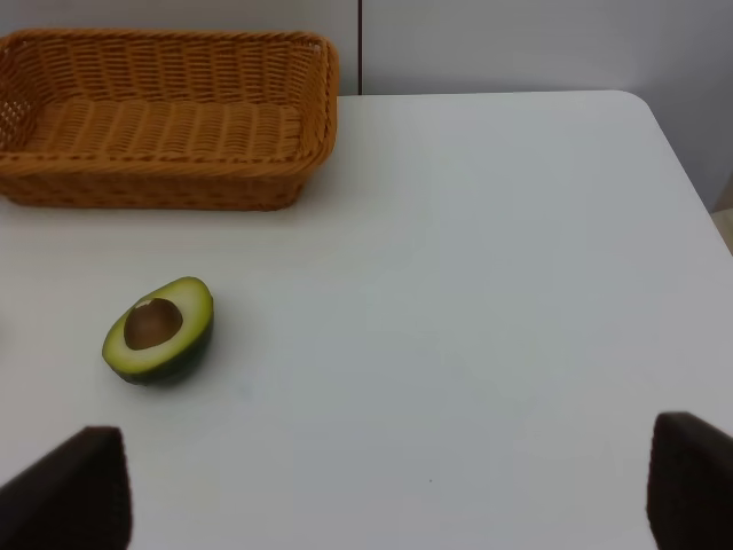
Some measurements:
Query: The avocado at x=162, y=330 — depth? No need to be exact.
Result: 43 centimetres.
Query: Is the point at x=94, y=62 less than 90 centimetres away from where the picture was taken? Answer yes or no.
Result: Yes.
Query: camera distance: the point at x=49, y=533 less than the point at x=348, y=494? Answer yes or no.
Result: Yes.
